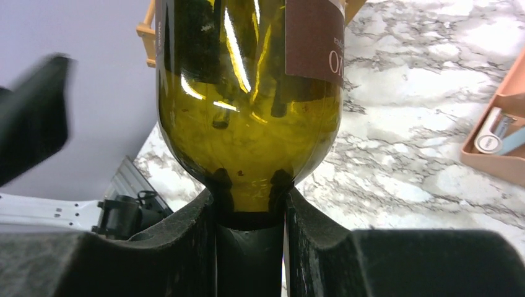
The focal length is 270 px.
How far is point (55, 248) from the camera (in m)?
0.034
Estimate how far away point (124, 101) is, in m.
0.750
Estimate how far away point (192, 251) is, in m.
0.079
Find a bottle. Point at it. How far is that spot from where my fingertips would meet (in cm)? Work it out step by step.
Where the fingertips would meet: at (254, 184), depth ~ 14.9 cm
Bottle: at (250, 55), depth ~ 8.1 cm
Ahead = object depth - fingertip depth = 8.1 - 14.9 = -6.8 cm
Right of the fingertips ~ 0.1 cm
Down from the fingertips ~ -4.7 cm
Distance = sqrt(ahead**2 + right**2 + down**2) = sqrt((-6.8)**2 + 0.1**2 + (-4.7)**2) = 8.3 cm
